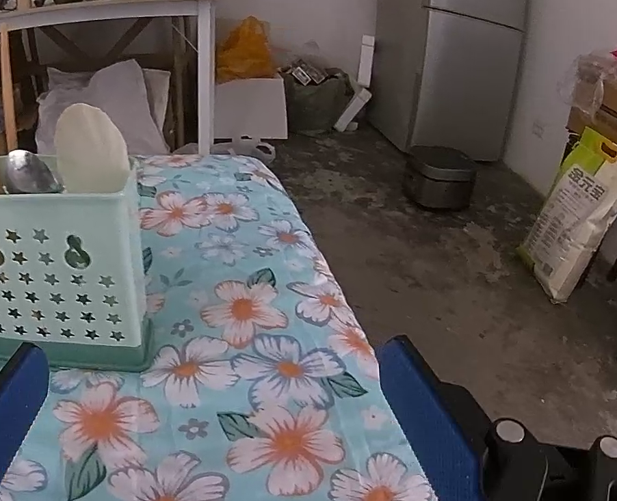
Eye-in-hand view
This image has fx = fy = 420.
Input: Tell me how far into the scene pixel (416,166) sits, measured from the camera. Use cm. A rough figure will do. Leave out the unit.
Output: 158
Input: depth from camera for pixel (336,271)
Use cm. A rough figure will do. Leave out the unit.
Output: 124
Input: Need the camera-distance difference: pixel (308,211) minus pixel (547,220). Use cm. A rough figure will do. Leave out the unit.
Output: 26
Input: Depth reading at pixel (30,73)? Use cm. A rough figure will do. Leave out the unit.
Output: 160
Input: How far into the scene is pixel (193,29), counting from the camera? Use cm. A rough figure will do. Leave out the unit.
Output: 180
